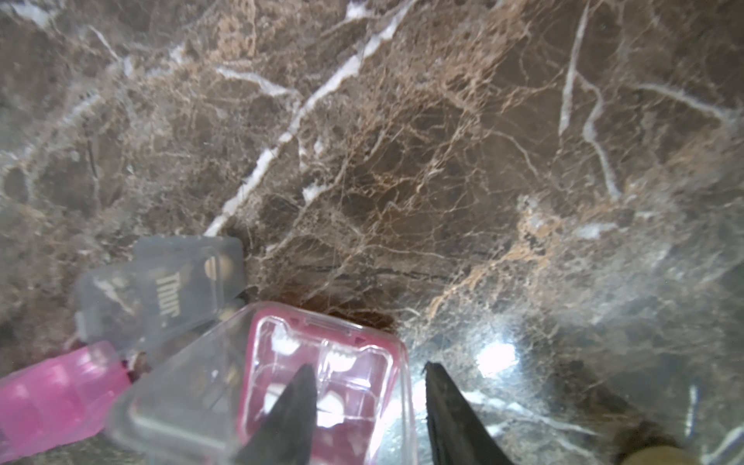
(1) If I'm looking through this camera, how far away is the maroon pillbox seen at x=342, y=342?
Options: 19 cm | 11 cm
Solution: 11 cm
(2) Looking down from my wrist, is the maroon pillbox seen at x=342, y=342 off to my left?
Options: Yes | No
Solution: Yes
